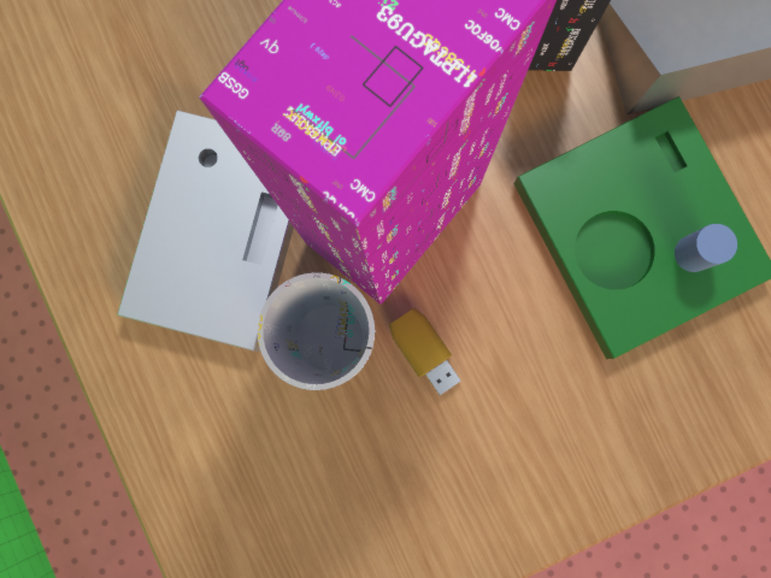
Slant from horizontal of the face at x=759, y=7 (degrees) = 36
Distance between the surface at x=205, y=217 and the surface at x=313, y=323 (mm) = 70
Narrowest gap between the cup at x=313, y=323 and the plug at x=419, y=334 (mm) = 10
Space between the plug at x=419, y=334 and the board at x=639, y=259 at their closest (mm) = 64
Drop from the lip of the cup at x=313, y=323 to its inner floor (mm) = 64
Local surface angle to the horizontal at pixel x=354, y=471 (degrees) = 0
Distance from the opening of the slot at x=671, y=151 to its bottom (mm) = 5
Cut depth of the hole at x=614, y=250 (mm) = 7
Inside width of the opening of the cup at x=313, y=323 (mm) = 42
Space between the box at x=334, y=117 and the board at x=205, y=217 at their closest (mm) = 8
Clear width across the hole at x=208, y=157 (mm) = 9
